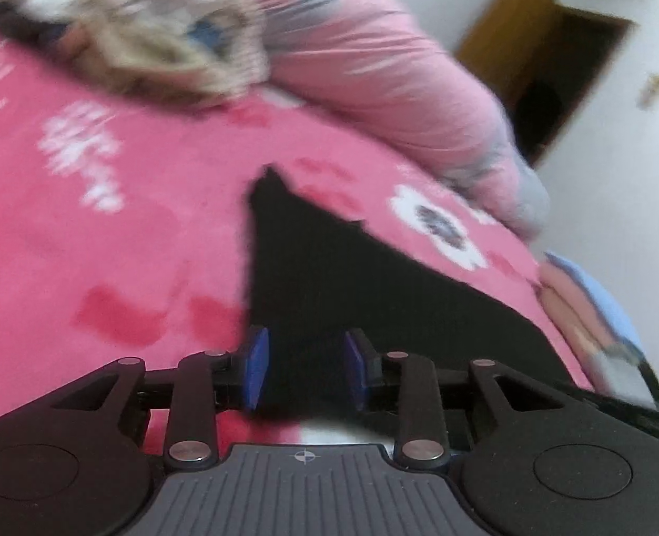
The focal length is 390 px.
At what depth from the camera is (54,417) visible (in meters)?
0.061

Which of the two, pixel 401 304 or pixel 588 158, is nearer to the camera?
pixel 401 304

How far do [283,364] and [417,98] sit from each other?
74.1 centimetres

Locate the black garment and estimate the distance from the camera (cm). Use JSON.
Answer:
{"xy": [332, 277], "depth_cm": 32.8}

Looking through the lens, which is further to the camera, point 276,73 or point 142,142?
point 276,73

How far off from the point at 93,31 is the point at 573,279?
922 mm

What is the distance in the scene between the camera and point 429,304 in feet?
1.349

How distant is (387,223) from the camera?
22.31 inches

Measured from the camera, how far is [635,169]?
148.4 cm

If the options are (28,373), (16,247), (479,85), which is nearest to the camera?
(28,373)

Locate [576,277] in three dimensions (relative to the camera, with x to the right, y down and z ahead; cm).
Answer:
(52.7, 2.8, 72.7)

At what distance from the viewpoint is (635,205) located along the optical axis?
1446 millimetres

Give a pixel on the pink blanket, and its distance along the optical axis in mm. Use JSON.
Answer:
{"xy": [16, 214], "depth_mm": 176}

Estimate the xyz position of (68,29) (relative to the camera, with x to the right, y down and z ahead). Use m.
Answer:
(-0.279, -0.253, 0.298)

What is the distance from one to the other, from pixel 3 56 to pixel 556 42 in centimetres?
322.2

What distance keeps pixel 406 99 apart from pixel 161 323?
0.754m

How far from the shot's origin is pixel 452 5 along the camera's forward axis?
85.27 inches

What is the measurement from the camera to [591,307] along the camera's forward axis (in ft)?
2.203

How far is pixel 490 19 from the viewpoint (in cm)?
201.2
